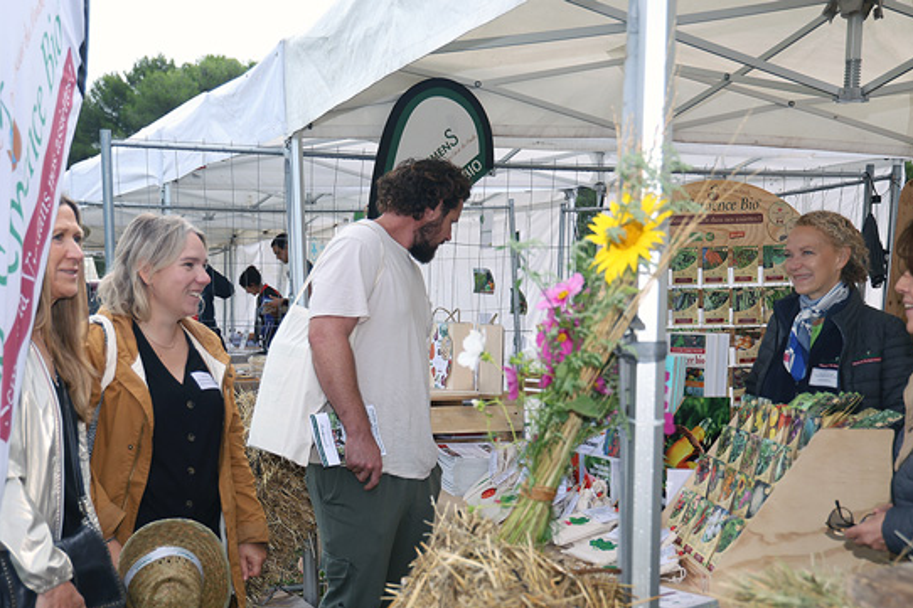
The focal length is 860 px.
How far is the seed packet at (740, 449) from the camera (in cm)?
207.2
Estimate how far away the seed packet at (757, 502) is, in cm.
190.9
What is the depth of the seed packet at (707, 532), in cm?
202.3
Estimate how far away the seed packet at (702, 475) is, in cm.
219.8
